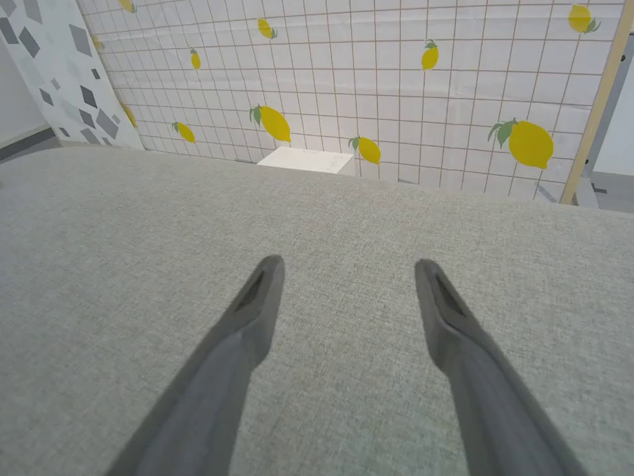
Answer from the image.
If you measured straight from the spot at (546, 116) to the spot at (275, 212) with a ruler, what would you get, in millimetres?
604 millimetres
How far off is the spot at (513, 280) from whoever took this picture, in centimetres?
16.3 centimetres
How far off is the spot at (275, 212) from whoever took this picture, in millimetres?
241 millimetres
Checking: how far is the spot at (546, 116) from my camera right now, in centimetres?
59.0 centimetres
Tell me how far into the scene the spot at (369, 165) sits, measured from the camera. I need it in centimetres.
83.5 centimetres
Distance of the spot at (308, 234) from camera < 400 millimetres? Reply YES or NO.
YES
